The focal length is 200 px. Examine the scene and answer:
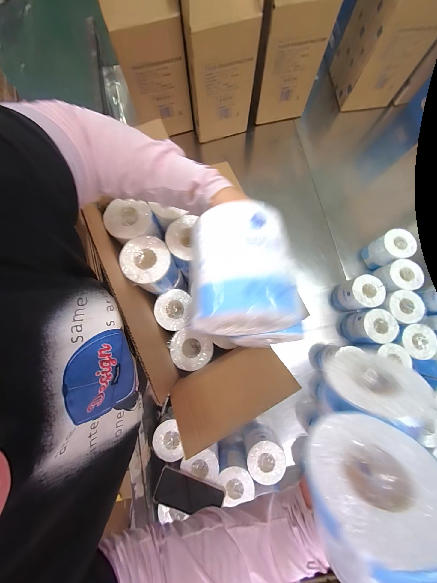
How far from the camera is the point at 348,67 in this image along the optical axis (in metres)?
0.812

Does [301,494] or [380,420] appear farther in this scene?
[301,494]

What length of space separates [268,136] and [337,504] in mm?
1153

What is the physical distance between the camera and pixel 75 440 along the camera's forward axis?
0.198 meters

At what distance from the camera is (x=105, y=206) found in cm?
43.2

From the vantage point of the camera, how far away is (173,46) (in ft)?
1.945

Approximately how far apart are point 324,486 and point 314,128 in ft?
4.382

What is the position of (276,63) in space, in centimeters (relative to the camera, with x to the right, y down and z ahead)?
(19.3, -75.6, 67.8)

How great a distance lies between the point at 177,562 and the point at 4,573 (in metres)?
0.191

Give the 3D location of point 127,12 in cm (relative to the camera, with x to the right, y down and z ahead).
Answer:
(-23.0, -70.5, 51.5)

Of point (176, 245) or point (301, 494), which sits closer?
point (301, 494)

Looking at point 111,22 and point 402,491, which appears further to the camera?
point 111,22

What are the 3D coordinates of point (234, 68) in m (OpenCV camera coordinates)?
(0.051, -0.697, 0.638)

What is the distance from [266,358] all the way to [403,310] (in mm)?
530

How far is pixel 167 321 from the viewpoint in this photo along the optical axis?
486 mm

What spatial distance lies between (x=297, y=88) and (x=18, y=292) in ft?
3.488

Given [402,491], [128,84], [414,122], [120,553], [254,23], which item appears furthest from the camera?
[414,122]

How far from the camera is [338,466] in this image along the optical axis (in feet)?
0.563

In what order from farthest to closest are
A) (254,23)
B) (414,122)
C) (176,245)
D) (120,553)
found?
(414,122)
(254,23)
(176,245)
(120,553)

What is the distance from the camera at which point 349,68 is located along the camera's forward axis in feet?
2.660

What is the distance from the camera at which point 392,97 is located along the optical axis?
32.79 inches

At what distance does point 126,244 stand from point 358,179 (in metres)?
1.178

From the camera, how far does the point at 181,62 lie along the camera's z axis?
2.084ft
